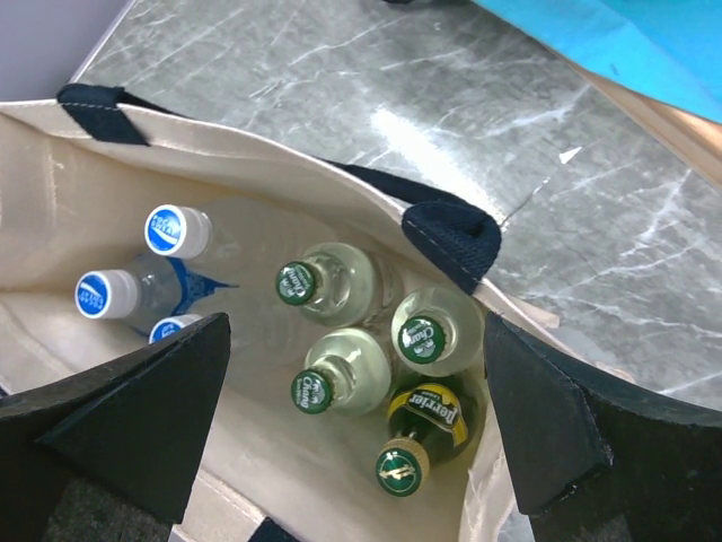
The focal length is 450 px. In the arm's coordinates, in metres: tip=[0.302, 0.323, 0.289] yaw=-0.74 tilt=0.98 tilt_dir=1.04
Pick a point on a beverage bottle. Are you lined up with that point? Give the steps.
Beverage bottle: at (437, 324)
Spot straight below the gripper: (419, 313)
Error right in the image ≈ 0.010 m
Error up in the image ≈ -0.006 m
Image right, in the arm's axes = (cos(yaw), sin(yaw)) = (cos(-0.74), sin(-0.74)) = (0.738, -0.674)
Image up, in the arm's axes = (-sin(yaw), cos(yaw)) = (0.674, 0.738)
Move = error right × image right + error up × image up = 0.010 × (0.738, -0.674) + (-0.006) × (0.674, 0.738) = (0.003, -0.011) m
Goal = tip + move = (0.302, 0.323) + (0.003, -0.011) = (0.305, 0.312) m
Distance to move = √(0.003² + (-0.011)²) = 0.011 m
Lined up (within 0.02 m)? 0.011 < 0.02, so yes
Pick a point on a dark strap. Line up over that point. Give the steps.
Dark strap: at (449, 230)
Spot straight below the gripper: (419, 313)
Error right in the image ≈ 0.030 m
Error up in the image ≈ 0.033 m
Image right, in the arm's axes = (cos(yaw), sin(yaw)) = (cos(-0.74), sin(-0.74)) = (0.738, -0.674)
Image up, in the arm's axes = (-sin(yaw), cos(yaw)) = (0.674, 0.738)
Move = error right × image right + error up × image up = 0.030 × (0.738, -0.674) + 0.033 × (0.674, 0.738) = (0.044, 0.004) m
Goal = tip + move = (0.302, 0.323) + (0.044, 0.004) = (0.346, 0.327) m
Distance to move = √(0.044² + 0.004²) = 0.044 m
Lined up to begin with (within 0.02 m)? 0.044 ≥ 0.02, so no
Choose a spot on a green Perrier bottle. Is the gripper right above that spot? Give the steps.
Green Perrier bottle: at (432, 417)
Spot straight below the gripper: (419, 313)
Error right in the image ≈ 0.001 m
Error up in the image ≈ -0.066 m
Image right, in the arm's axes = (cos(yaw), sin(yaw)) = (cos(-0.74), sin(-0.74)) = (0.738, -0.674)
Image up, in the arm's axes = (-sin(yaw), cos(yaw)) = (0.674, 0.738)
Move = error right × image right + error up × image up = 0.001 × (0.738, -0.674) + (-0.066) × (0.674, 0.738) = (-0.044, -0.049) m
Goal = tip + move = (0.302, 0.323) + (-0.044, -0.049) = (0.258, 0.274) m
Distance to move = √((-0.044)² + (-0.049)²) = 0.066 m
Lined up (within 0.02 m)? 0.066 ≥ 0.02, so no
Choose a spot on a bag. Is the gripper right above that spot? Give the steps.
Bag: at (91, 158)
Spot straight below the gripper: (419, 313)
Error right in the image ≈ -0.189 m
Error up in the image ≈ 0.093 m
Image right, in the arm's axes = (cos(yaw), sin(yaw)) = (cos(-0.74), sin(-0.74)) = (0.738, -0.674)
Image up, in the arm's axes = (-sin(yaw), cos(yaw)) = (0.674, 0.738)
Move = error right × image right + error up × image up = -0.189 × (0.738, -0.674) + 0.093 × (0.674, 0.738) = (-0.077, 0.196) m
Goal = tip + move = (0.302, 0.323) + (-0.077, 0.196) = (0.225, 0.519) m
Distance to move = √((-0.077)² + 0.196²) = 0.211 m
Lined up (within 0.02 m)? 0.211 ≥ 0.02, so no
